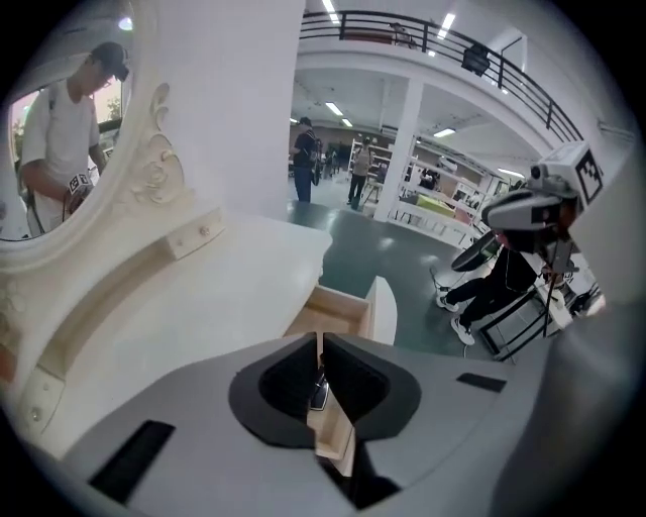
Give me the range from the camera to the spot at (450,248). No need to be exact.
7 feet
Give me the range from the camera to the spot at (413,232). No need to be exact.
8 feet
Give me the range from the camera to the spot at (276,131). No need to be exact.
2 feet
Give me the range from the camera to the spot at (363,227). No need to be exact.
8 feet
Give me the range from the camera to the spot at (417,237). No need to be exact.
8 feet
